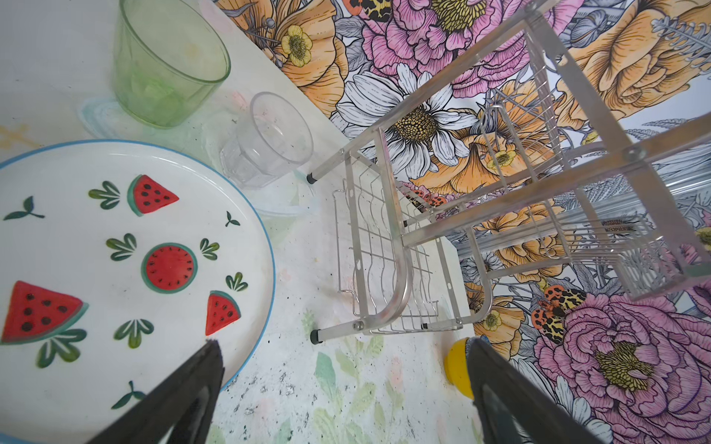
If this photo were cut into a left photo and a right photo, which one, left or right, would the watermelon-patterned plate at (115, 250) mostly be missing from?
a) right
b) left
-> a) right
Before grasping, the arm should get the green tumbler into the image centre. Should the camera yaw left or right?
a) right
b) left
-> b) left
